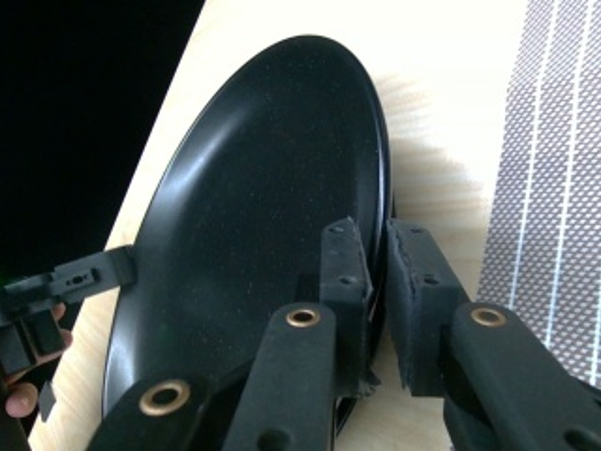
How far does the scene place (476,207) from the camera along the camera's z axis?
153 millimetres

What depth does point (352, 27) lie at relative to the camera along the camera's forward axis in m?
0.26

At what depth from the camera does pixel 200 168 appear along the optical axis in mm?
263

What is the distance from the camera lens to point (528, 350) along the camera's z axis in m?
0.06

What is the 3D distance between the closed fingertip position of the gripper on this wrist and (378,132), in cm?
4.0

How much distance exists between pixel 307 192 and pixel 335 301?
0.12m

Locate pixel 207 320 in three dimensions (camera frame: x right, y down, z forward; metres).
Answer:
(-0.048, 0.049, 0.218)

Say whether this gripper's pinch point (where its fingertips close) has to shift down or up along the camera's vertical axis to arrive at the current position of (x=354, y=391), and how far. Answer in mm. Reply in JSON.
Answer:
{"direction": "down", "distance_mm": 26}

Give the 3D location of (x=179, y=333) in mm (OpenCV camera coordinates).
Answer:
(-65, 59, 228)

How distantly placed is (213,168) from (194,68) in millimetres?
266

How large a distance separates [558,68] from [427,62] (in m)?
0.07

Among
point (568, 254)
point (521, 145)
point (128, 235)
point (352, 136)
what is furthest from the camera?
point (128, 235)

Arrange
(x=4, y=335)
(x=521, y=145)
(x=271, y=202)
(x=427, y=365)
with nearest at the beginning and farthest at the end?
(x=427, y=365), (x=521, y=145), (x=271, y=202), (x=4, y=335)

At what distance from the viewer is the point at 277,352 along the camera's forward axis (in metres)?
0.06

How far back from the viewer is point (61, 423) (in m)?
0.39

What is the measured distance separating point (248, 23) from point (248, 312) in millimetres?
313

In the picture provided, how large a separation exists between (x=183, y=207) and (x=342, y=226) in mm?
173

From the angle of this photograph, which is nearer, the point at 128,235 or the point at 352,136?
the point at 352,136

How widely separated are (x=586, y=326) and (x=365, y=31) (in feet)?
0.69

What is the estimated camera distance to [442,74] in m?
0.19

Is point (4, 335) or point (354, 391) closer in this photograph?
point (354, 391)

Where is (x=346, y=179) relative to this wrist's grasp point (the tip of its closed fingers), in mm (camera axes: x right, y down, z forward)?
(0, -26, 58)

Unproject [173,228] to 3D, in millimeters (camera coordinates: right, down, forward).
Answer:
(-78, 2, 263)

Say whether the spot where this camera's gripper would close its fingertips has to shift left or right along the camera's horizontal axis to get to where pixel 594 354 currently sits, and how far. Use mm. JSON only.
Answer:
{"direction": "right", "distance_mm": 65}

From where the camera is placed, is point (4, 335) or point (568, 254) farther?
point (4, 335)

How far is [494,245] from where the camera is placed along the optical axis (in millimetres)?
143

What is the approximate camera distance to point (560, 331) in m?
0.12
